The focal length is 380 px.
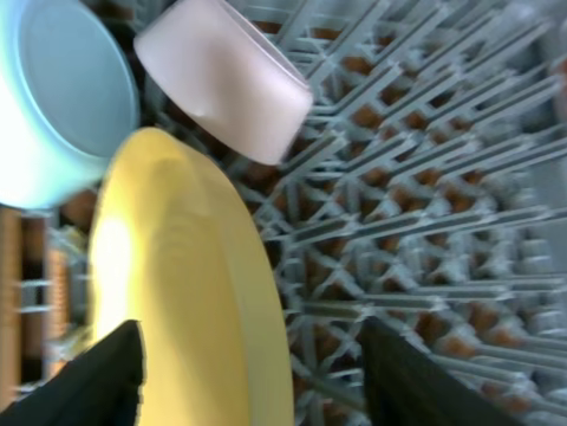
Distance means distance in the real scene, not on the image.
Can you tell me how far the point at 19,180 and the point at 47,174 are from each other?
0.01 meters

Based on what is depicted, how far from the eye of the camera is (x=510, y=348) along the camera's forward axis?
13.97 inches

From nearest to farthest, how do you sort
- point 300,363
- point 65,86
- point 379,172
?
point 65,86
point 300,363
point 379,172

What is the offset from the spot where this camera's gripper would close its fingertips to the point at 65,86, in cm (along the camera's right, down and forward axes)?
(-9.4, -9.4, 7.7)

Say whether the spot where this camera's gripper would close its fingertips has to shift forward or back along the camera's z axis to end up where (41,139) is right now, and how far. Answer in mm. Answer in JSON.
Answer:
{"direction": "forward", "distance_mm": 66}

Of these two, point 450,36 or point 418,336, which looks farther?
point 450,36

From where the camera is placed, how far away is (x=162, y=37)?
0.20 m

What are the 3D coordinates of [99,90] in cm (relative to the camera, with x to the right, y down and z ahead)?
(-9.8, -6.5, 19.5)

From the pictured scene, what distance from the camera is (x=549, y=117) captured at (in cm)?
37.5

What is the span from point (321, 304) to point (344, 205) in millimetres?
84

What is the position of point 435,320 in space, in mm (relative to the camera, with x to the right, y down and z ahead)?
(129, 91, 342)

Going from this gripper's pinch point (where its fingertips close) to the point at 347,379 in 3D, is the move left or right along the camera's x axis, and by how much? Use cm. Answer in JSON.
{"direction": "right", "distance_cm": 5.8}

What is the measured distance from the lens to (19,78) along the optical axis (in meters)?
0.15

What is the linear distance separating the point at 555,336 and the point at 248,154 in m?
0.32

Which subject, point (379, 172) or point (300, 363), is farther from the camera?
point (379, 172)

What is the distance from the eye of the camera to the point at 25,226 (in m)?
0.24

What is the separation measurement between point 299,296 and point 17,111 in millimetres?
219

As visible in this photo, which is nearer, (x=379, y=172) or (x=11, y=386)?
(x=11, y=386)

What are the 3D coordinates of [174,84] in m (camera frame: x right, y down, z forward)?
(-0.060, -0.070, 0.203)

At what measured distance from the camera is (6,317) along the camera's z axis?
8.36 inches

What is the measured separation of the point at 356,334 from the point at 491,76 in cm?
29.3

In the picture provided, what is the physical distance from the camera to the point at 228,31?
20.5 centimetres

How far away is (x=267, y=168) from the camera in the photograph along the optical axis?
31.1 centimetres

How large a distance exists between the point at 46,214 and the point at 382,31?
321 mm

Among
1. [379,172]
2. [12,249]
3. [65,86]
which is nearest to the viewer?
[65,86]

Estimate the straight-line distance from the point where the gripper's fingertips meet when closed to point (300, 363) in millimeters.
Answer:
208

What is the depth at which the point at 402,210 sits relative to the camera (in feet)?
1.16
